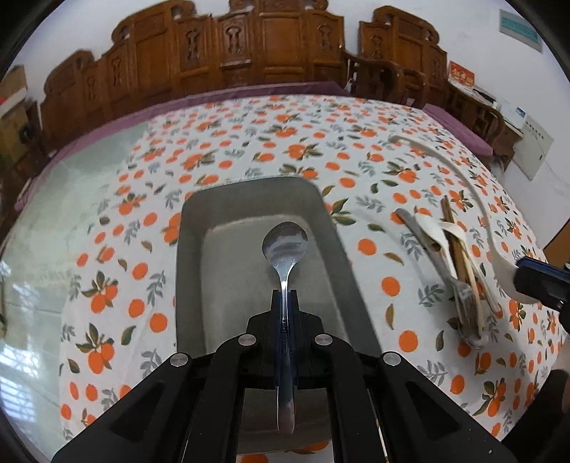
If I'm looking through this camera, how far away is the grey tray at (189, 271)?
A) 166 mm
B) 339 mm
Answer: A
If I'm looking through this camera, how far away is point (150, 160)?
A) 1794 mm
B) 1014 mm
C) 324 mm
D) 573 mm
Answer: C
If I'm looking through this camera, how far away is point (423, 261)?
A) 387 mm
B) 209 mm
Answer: B
